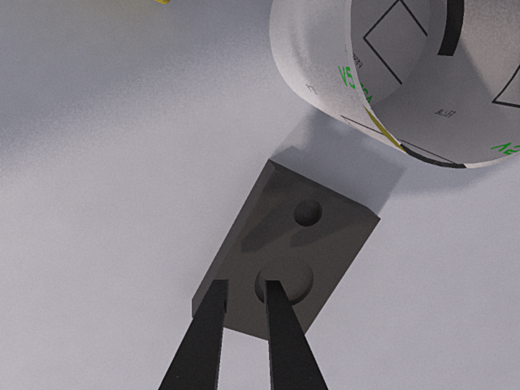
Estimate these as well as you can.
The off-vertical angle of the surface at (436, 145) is 0 deg.
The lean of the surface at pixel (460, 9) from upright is 2 deg.
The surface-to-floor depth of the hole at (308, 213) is 6 millimetres.
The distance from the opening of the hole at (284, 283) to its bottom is 4 millimetres.
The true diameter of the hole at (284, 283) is 34 millimetres.
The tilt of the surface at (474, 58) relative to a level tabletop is 89 deg.
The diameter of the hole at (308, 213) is 16 millimetres.
